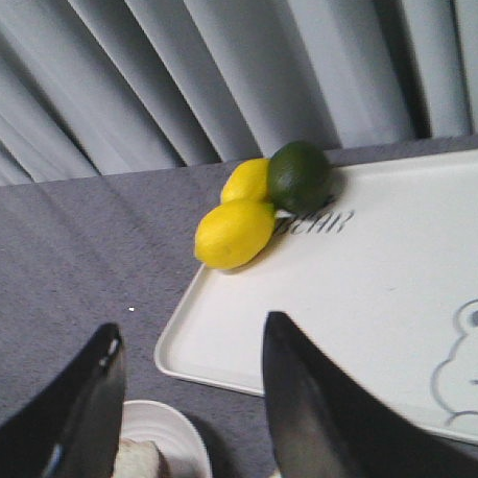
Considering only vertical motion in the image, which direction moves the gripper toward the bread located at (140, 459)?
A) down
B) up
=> A
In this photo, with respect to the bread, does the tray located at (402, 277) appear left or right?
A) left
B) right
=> B
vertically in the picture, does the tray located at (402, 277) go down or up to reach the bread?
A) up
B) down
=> B
